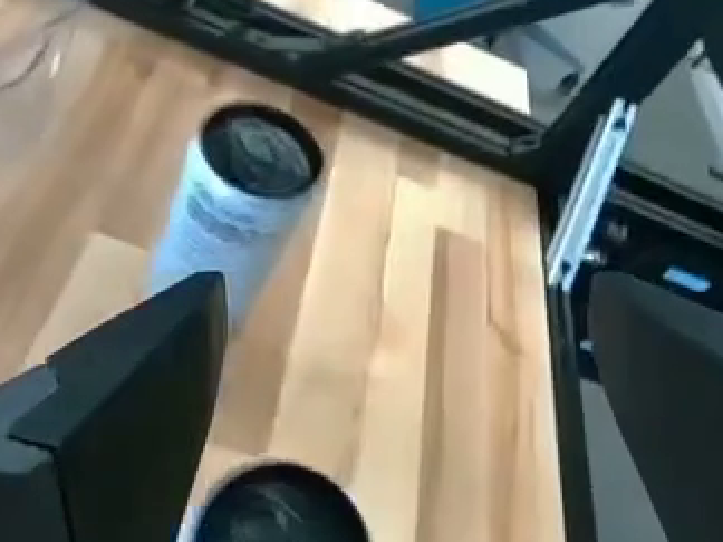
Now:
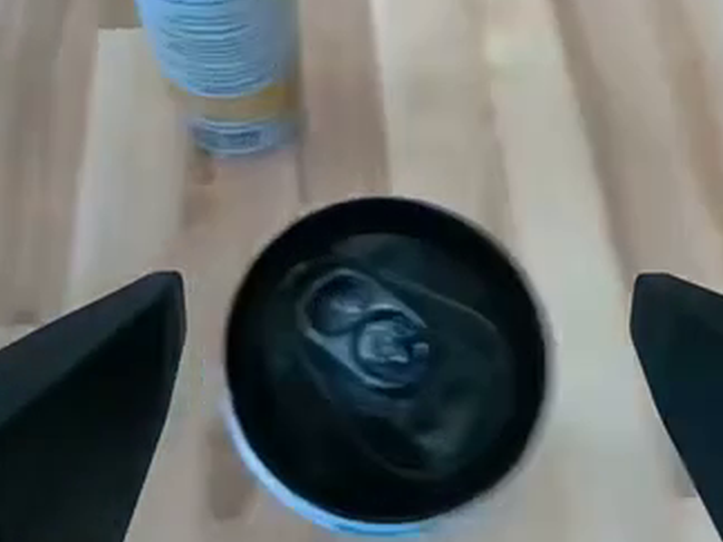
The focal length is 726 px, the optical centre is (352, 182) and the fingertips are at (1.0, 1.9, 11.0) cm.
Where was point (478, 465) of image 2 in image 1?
out of view
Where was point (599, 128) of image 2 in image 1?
[432, 451]
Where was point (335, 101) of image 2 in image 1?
[252, 357]
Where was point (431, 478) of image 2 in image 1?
out of view
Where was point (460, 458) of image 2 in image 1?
out of view
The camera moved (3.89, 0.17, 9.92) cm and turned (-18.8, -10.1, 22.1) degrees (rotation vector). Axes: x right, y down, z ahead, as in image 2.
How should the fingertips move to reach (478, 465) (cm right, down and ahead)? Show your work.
Same point in image 1: out of view, so can't triangulate
Depth: about 11.3 cm
Right of the camera = (x - centre x) * depth / focal length = (478 - 352) * 11.3 / 726 = 2.0 cm
Down from the camera = (y - centre y) * depth / focal length = (465 - 182) * 11.3 / 726 = 4.4 cm
Offset = (right, down, depth) - fingertips = (2.0, 4.4, 11.3) - (1.0, 1.9, 11.0) = (1.0, 2.5, 0.3) cm
If I closed now, would that point be between the fingertips? no
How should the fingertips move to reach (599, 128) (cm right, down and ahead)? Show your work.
Same point in image 1: (432, 451)
Lens distortion: small, but the point shifts too little to triangulate reliably
Depth: about 32.4 cm
Right of the camera = (x - centre x) * depth / focal length = (599 - 352) * 32.4 / 726 = 11.0 cm
Down from the camera = (y - centre y) * depth / focal length = (128 - 182) * 32.4 / 726 = -2.4 cm
Offset = (right, down, depth) - fingertips = (11.0, -2.4, 32.4) - (1.0, 1.9, 11.0) = (10.0, -4.3, 21.4) cm
If I closed now, would that point be between the fingertips? no
